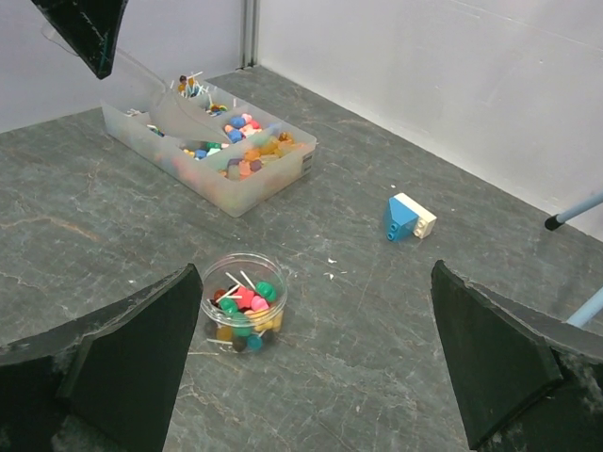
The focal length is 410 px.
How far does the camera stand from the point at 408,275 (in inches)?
19.60

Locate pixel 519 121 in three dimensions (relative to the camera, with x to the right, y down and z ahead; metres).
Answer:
(0.352, -0.169, 0.637)

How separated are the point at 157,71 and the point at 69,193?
16.14 inches

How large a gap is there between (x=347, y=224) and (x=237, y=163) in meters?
0.18

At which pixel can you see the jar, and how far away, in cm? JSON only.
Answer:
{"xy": [244, 301], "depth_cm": 41.6}

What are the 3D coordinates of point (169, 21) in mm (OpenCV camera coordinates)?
(-256, -399, 802)

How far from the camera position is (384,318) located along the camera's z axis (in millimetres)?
445

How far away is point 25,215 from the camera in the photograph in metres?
0.50

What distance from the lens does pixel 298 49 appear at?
87.9cm

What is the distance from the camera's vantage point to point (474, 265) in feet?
1.73

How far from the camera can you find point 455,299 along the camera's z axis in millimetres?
121

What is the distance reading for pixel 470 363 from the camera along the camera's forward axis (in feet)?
0.36

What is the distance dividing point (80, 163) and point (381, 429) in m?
0.52

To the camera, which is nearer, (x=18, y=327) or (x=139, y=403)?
(x=139, y=403)

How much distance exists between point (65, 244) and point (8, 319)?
104 mm

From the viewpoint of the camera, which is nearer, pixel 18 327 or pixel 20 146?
pixel 18 327

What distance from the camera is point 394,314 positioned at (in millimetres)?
451

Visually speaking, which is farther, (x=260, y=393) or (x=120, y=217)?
(x=120, y=217)
